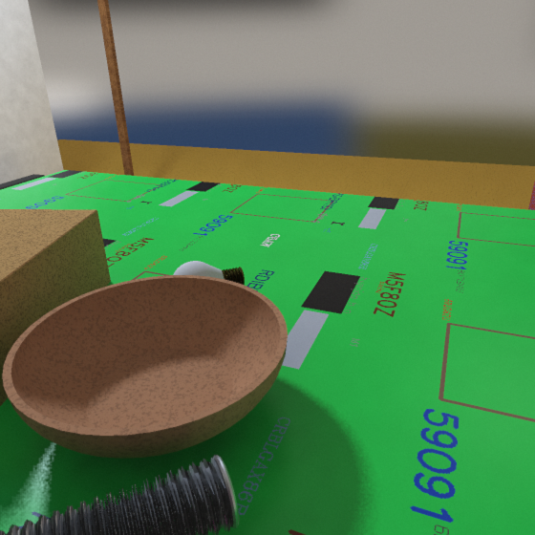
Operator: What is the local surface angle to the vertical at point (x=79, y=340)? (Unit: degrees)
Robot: 40
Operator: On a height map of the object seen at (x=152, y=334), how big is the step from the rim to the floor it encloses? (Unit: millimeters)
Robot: 27
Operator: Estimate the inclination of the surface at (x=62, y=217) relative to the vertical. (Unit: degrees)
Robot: 90
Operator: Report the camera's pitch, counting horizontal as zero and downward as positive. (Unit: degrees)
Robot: 25
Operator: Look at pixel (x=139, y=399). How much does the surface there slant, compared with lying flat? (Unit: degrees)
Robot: 0
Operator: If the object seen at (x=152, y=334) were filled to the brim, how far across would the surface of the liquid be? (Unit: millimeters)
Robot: 100
